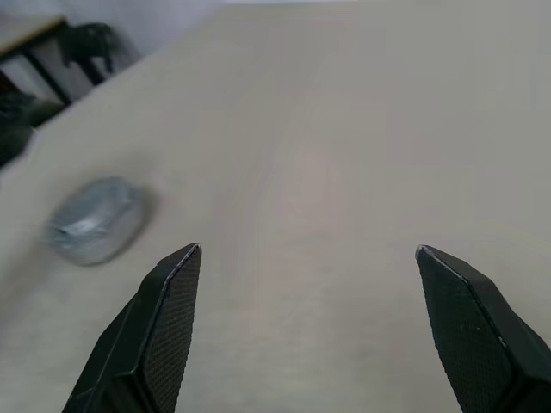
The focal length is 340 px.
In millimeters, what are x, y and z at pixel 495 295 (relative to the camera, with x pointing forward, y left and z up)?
(73, -48, -20)

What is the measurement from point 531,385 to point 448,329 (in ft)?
0.075

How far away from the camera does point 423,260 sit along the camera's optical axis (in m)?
0.100

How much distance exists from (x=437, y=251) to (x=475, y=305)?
0.028 m

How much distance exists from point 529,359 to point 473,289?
17mm

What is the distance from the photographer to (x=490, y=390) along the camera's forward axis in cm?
6.6

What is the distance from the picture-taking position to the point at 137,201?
0.312 metres

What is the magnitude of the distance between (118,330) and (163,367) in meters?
0.012

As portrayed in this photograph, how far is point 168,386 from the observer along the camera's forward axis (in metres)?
0.071

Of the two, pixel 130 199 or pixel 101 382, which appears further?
pixel 130 199

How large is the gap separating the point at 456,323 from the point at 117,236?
0.881 feet

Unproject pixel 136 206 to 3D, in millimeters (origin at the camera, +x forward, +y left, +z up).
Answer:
(307, 122, -2)

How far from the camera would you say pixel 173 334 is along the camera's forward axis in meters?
0.077

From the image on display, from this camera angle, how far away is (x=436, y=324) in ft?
0.292

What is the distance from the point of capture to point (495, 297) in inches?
2.84

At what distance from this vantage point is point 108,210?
11.60 inches

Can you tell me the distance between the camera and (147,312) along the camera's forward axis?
0.070m

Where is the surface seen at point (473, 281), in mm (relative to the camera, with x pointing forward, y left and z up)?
(76, -46, -17)

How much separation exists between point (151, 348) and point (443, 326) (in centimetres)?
7.0
